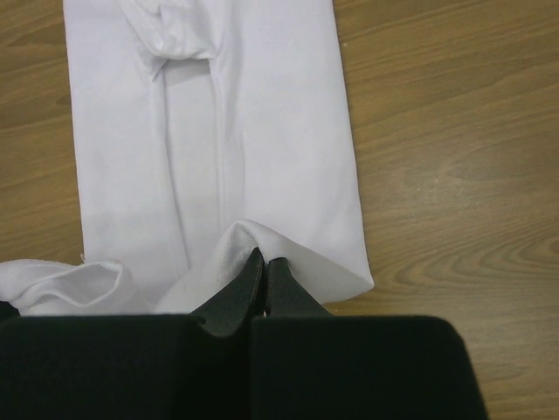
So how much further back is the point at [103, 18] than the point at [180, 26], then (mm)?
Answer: 51
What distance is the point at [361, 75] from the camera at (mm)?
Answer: 272
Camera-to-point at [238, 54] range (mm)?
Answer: 292
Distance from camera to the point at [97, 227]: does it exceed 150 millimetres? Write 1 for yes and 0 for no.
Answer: 1
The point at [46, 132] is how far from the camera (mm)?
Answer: 320
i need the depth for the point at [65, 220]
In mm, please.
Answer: 308
